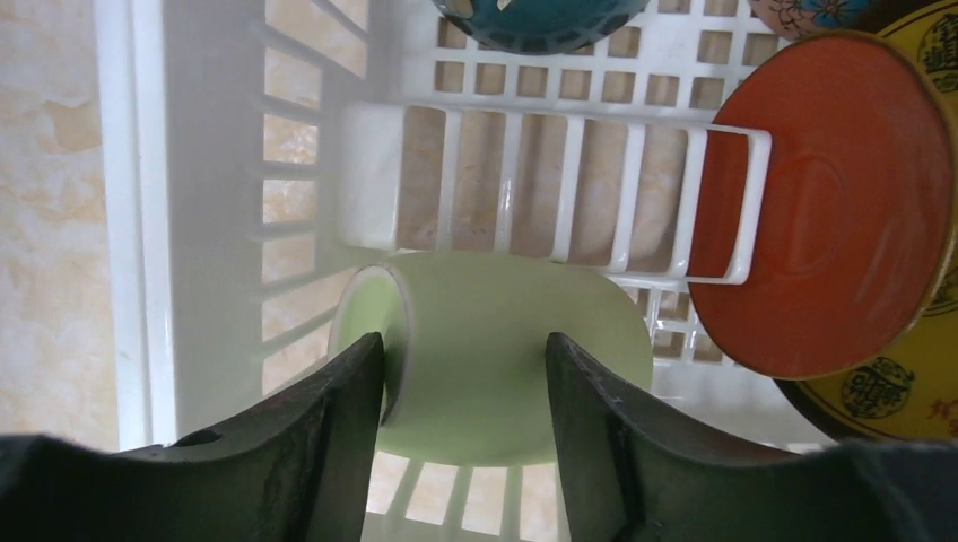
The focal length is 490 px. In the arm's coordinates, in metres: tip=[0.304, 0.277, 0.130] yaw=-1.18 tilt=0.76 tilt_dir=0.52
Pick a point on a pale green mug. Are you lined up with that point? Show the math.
Pale green mug: at (498, 351)
Going straight down, the gripper lands at: (466, 341)
Offset right in the image ≈ 0.010 m
Offset up in the image ≈ -0.003 m
Image right, in the arm's axes = (cos(yaw), sin(yaw)) = (cos(-1.18), sin(-1.18)) = (0.381, -0.925)
Image up, in the arm's axes = (-sin(yaw), cos(yaw)) = (0.925, 0.381)
Move = offset right * image right + offset up * image up = 0.010 * (0.381, -0.925) + (-0.003) * (0.925, 0.381) = (0.001, -0.010) m
Goal = tip + move = (0.304, 0.277) + (0.001, -0.010) = (0.305, 0.267) m
Length of the move = sqrt(0.001^2 + (-0.010)^2) = 0.010 m
Lined up (within 0.02 m)? 0.010 < 0.02, so yes
